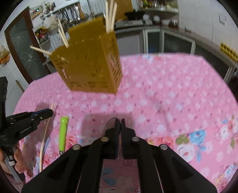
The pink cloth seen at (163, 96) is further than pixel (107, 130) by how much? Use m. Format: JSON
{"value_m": 0.074}
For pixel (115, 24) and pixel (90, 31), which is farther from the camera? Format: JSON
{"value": "pixel (115, 24)"}
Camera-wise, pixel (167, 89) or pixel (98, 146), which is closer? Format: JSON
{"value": "pixel (98, 146)"}
